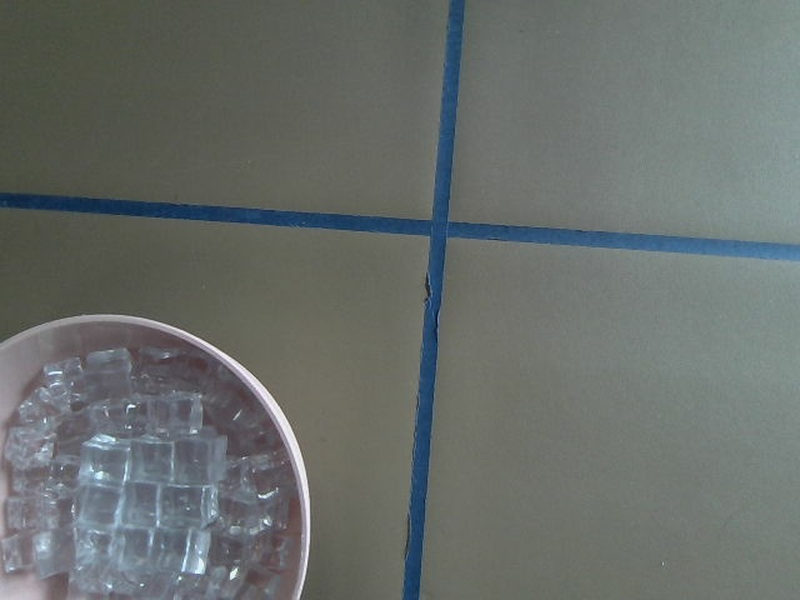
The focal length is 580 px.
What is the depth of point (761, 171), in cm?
36.4
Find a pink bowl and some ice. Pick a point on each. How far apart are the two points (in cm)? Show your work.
Pink bowl: at (76, 336), depth ~ 30.1 cm
Ice: at (54, 546), depth ~ 31.7 cm
Gap in the image plane ~ 11.9 cm
Depth gap = 31.7 - 30.1 = 1.6 cm
Distance = sqrt(gap in the image plane**2 + depth gap**2) = sqrt(11.9**2 + 1.6**2) = 12.0 cm
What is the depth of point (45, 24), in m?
0.39
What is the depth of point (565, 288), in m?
0.37
